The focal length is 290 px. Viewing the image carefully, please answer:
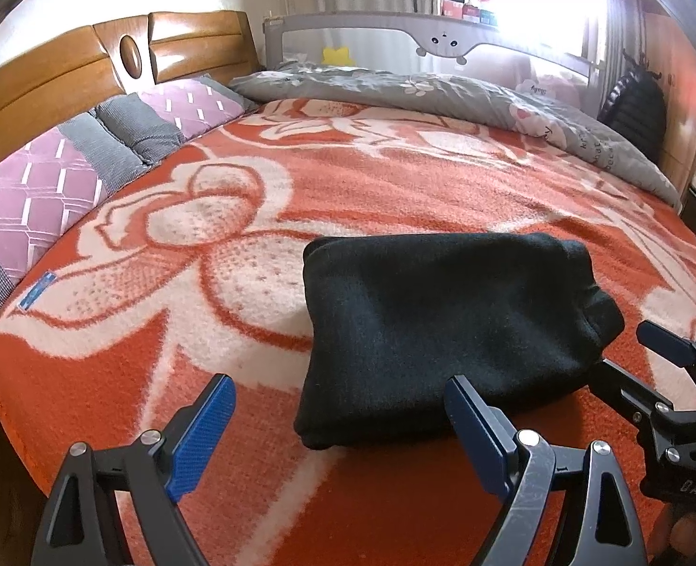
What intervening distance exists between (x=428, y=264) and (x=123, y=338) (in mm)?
287

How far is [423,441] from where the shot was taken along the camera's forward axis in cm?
16.7

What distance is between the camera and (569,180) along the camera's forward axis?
518 mm

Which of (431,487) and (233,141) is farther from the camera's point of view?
(233,141)

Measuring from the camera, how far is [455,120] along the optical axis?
0.76 metres

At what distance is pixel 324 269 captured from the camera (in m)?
0.20

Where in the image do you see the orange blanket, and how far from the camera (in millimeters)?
(392, 192), 414 millimeters

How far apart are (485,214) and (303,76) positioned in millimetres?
983

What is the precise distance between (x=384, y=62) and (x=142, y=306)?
5.136ft

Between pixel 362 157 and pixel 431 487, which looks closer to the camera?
pixel 431 487

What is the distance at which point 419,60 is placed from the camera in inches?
44.99

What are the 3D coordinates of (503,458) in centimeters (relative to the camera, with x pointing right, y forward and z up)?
(4.3, 6.1, -4.7)

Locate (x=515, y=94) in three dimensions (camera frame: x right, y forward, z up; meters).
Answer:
(0.647, 0.810, 0.733)

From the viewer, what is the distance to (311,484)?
5.78 inches

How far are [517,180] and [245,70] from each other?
141.4cm

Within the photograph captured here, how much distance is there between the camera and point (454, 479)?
146 millimetres

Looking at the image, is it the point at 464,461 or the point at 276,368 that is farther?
the point at 276,368

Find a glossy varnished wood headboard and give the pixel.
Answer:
(62, 89)

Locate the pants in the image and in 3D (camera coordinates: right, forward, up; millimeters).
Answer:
(444, 338), at (58, 167, -33)

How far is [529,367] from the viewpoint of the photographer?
145 mm
